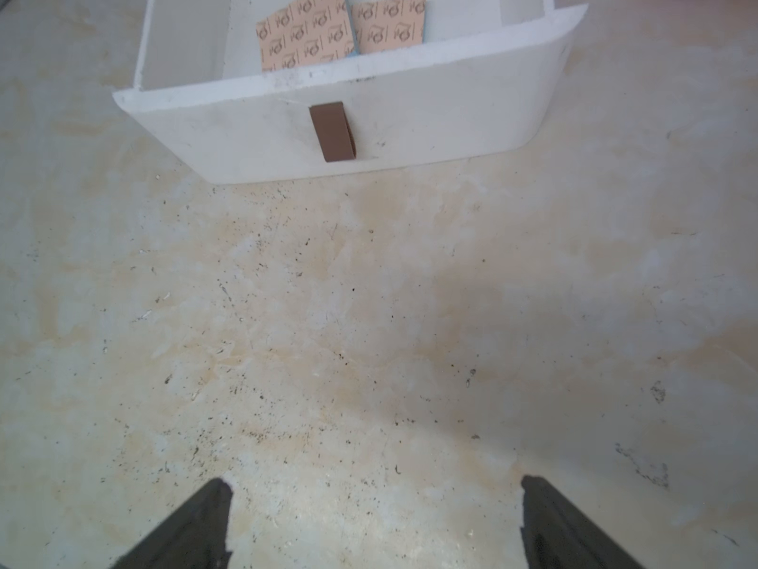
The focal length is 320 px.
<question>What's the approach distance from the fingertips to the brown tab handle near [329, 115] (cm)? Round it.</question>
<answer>About 14cm.</answer>
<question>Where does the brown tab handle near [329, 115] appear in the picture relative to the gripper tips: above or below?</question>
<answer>Above.</answer>
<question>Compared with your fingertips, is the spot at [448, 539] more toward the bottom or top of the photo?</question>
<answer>Bottom.</answer>
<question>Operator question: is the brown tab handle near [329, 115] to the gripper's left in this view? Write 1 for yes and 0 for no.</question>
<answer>1</answer>
